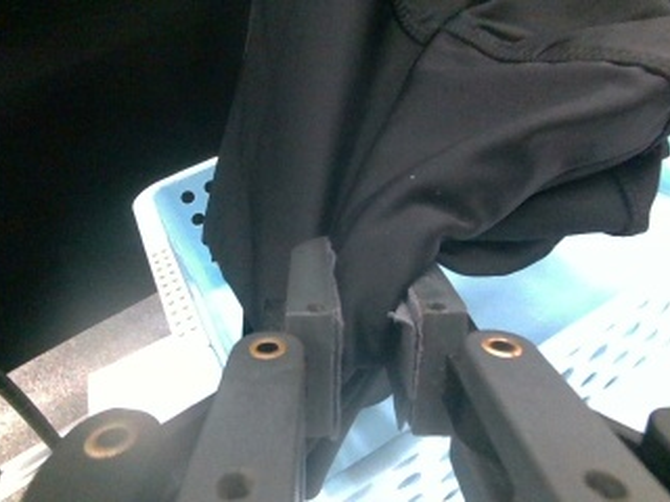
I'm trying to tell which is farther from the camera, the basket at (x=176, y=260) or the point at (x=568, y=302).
My answer is the point at (x=568, y=302).

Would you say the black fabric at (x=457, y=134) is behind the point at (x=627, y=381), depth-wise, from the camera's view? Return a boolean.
False

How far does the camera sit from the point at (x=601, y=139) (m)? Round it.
About 0.09m.

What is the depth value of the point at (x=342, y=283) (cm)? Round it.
It's roughly 9cm from the lens.

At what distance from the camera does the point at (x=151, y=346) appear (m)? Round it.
About 0.28m from the camera.

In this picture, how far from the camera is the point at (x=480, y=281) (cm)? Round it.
Estimated at 26cm.

